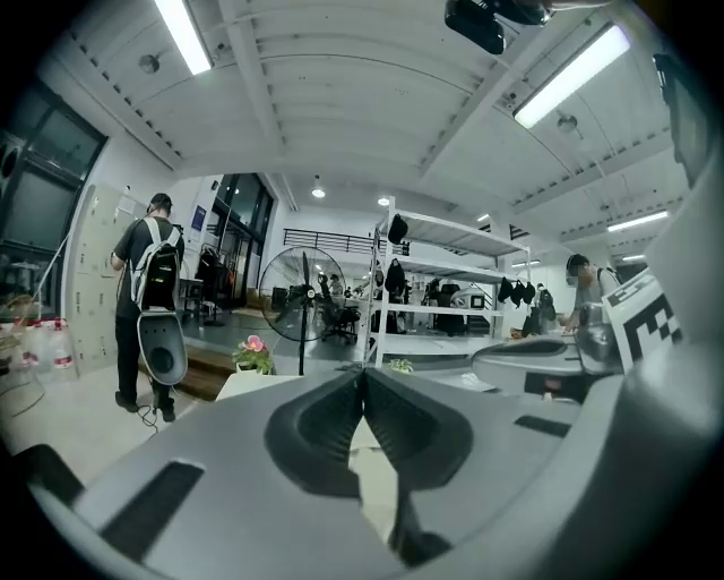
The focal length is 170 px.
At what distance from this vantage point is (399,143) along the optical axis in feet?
5.446

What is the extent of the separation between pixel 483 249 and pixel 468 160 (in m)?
1.213

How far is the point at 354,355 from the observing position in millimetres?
2175

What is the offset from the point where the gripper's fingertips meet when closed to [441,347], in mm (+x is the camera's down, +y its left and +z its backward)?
(537, -764, -1386)

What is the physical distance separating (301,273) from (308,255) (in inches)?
6.26

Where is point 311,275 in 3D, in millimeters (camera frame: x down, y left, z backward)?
(-82, 411, -1387)

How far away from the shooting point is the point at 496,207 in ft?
7.537

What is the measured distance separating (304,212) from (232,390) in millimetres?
8133

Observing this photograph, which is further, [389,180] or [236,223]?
[236,223]

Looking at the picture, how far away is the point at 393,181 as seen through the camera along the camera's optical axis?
208.3 centimetres

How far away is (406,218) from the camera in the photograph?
1499 millimetres

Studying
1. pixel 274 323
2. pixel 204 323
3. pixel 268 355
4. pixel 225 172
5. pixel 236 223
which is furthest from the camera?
pixel 236 223

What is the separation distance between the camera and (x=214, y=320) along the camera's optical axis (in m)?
2.519

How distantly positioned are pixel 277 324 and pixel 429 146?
246.7 centimetres

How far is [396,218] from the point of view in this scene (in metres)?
1.382

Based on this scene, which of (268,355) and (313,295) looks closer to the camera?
(268,355)

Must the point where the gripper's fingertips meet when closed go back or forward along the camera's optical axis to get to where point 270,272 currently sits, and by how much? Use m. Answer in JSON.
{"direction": "forward", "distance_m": 1.085}

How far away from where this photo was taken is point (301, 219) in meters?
7.279

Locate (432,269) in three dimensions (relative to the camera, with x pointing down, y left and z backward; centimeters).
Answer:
(-17.2, -74.0, -168.5)

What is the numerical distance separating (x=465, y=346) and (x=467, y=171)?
228.4 centimetres

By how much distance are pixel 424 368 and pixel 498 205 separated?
288.9 cm

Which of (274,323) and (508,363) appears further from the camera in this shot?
(274,323)

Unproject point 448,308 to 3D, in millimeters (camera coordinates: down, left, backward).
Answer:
(213, -806, -1468)

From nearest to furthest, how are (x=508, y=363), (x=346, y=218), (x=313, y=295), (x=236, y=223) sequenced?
(x=508, y=363)
(x=313, y=295)
(x=236, y=223)
(x=346, y=218)

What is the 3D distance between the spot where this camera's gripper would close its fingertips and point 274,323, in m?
1.267

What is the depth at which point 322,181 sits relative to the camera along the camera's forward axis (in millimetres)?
5726

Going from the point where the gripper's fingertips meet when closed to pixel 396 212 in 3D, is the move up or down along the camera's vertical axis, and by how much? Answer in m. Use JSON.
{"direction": "up", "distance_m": 0.709}
